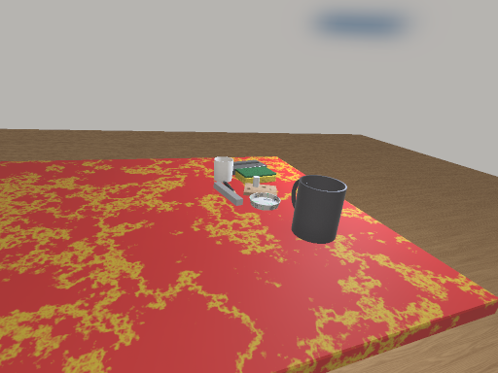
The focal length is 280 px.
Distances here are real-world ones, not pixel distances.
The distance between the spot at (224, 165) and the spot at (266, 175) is 126 millimeters.
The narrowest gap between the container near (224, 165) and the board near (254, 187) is 49 millimeters.
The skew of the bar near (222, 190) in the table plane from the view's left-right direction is 57°.
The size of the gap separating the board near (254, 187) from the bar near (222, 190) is 32 millimeters.
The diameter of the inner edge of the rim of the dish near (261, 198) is 72 millimeters.
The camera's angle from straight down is 69°.
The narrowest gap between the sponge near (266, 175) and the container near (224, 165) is 15 millimeters.
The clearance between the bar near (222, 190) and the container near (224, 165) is 34 millimeters.
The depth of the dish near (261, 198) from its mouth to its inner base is 11 millimeters.
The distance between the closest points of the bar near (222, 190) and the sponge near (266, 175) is 74 millimeters.
